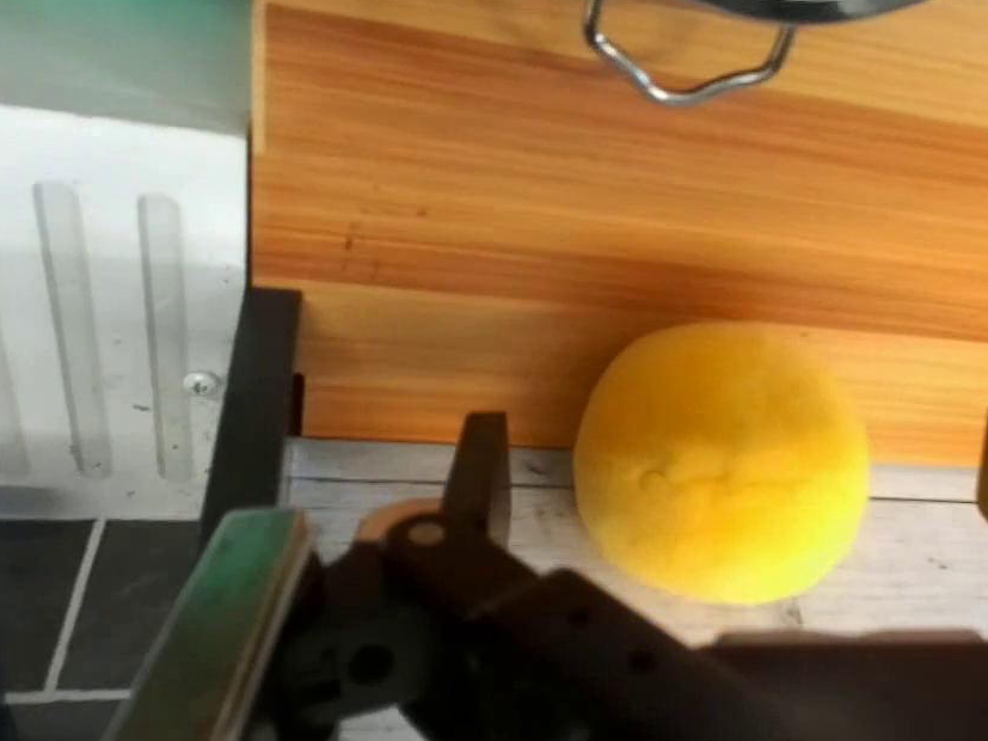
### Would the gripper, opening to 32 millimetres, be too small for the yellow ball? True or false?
true

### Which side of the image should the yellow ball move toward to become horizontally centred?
left

